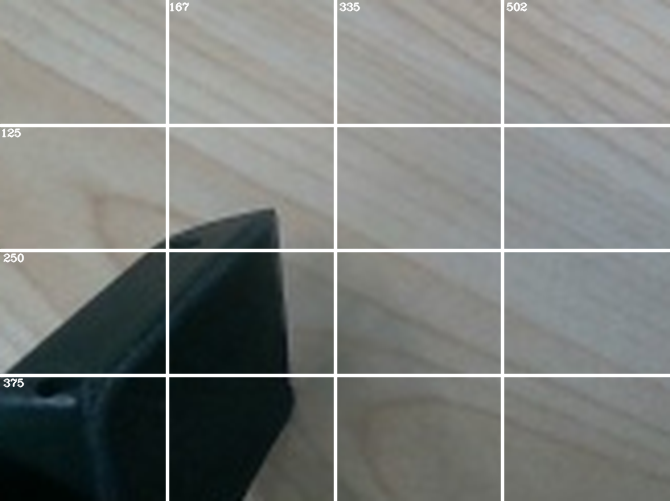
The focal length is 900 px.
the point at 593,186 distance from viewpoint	0.112 meters
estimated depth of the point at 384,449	0.104 meters
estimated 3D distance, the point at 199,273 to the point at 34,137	0.065 meters
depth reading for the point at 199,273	0.079 meters
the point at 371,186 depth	0.120 meters
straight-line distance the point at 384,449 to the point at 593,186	0.042 meters
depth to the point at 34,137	0.134 meters
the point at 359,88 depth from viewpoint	0.127 meters
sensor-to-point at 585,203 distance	0.111 meters
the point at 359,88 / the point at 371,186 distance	0.016 meters
